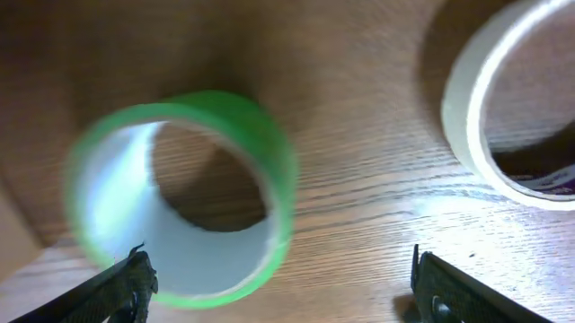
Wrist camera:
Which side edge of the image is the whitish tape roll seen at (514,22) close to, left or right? Right.
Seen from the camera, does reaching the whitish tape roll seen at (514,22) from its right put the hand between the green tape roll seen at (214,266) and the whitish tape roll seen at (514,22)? No.
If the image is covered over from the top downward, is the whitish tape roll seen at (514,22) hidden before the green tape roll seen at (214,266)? Yes.
